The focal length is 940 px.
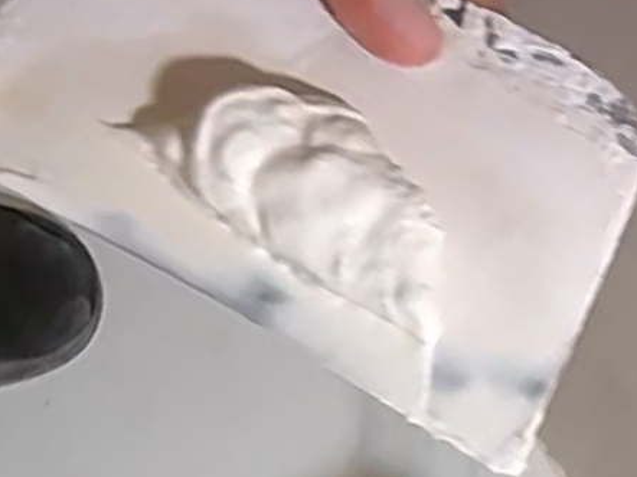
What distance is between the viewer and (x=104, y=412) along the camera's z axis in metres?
0.52

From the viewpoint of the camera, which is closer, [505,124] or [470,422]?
[470,422]

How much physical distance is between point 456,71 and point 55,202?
9.3 cm

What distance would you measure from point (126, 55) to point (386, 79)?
5.9 cm

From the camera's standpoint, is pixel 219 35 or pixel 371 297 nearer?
pixel 371 297

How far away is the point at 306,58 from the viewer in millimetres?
217

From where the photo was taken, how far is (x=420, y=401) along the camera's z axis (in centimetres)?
19.2

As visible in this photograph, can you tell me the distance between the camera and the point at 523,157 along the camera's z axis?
208 millimetres

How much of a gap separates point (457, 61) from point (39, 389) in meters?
0.37

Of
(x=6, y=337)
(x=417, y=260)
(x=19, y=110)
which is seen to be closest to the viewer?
(x=417, y=260)

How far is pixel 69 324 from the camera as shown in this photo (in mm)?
509

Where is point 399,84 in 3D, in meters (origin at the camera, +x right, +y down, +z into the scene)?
(0.019, -0.036, 0.216)

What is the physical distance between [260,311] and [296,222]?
0.067ft

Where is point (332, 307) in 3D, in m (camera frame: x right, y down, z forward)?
(0.003, 0.014, 0.197)

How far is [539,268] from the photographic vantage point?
200 millimetres

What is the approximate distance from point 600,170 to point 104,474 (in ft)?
1.21

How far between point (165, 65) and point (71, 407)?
0.34m

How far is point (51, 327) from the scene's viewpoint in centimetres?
50.6

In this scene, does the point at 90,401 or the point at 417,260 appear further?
the point at 90,401

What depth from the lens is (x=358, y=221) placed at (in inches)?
7.47

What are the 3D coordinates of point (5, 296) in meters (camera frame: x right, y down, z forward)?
(-0.159, 0.029, 0.508)

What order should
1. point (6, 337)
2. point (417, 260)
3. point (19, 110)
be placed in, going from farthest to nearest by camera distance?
point (6, 337), point (19, 110), point (417, 260)

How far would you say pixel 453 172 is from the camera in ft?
0.68
